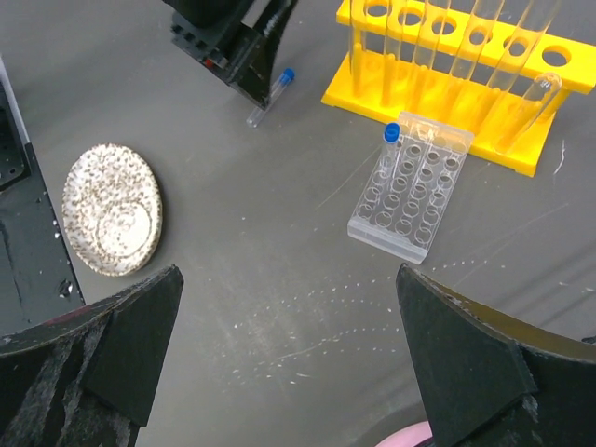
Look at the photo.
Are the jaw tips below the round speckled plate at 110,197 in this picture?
yes
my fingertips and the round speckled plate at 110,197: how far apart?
about 13.5 inches
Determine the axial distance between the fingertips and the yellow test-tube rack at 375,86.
about 11.8 inches
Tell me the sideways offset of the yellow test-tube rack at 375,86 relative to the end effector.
3.6 inches to the right
